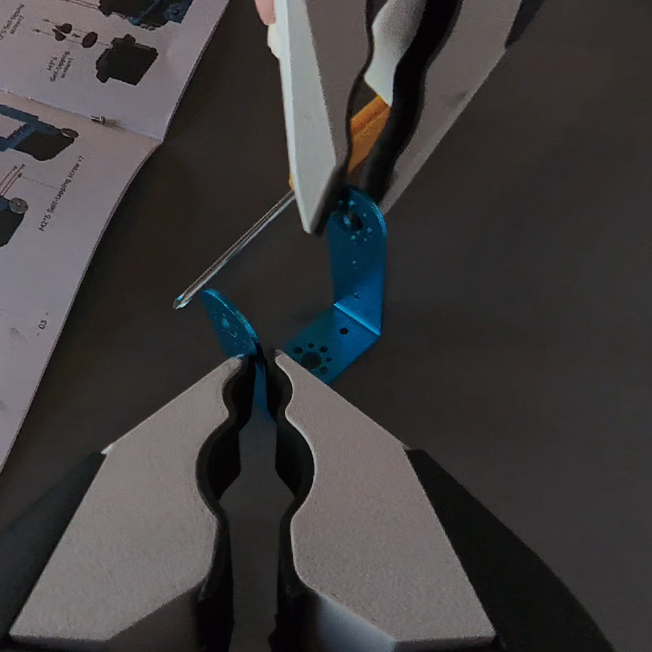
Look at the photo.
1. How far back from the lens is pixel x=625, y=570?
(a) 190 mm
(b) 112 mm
a
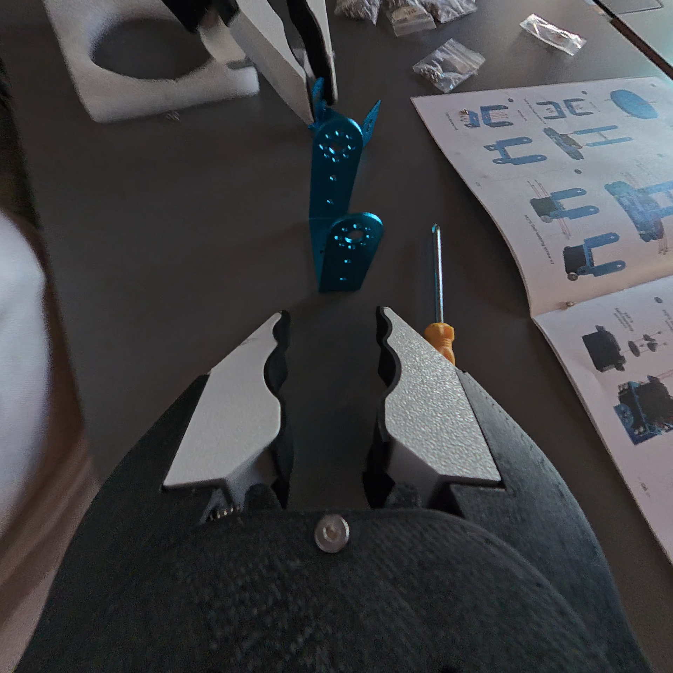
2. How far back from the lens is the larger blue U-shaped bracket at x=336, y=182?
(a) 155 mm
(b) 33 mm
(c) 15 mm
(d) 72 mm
a
